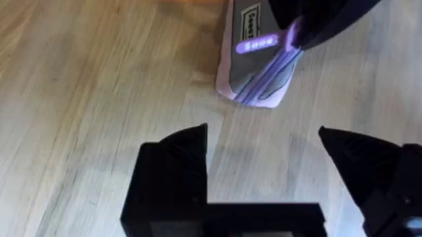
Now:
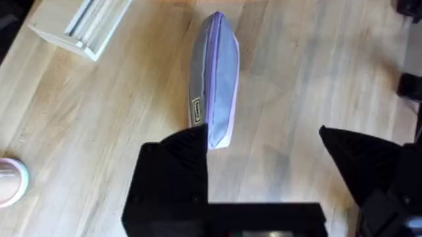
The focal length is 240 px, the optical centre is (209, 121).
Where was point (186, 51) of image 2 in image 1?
out of view
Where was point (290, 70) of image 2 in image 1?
out of view
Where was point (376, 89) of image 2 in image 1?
out of view
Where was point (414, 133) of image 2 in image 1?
out of view
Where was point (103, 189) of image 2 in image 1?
[74, 161]
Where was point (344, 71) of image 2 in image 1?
out of view
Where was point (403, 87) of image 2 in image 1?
out of view
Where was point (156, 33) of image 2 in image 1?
out of view
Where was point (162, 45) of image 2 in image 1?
out of view
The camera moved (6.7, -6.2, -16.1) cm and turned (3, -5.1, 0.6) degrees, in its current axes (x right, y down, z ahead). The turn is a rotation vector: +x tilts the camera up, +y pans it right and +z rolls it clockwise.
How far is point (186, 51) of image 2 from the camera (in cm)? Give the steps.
Match in image 1: out of view, so can't triangulate
Estimated depth ≈ 46.0 cm
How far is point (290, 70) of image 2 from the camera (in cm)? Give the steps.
Match in image 1: out of view, so can't triangulate
Estimated depth ≈ 45.1 cm
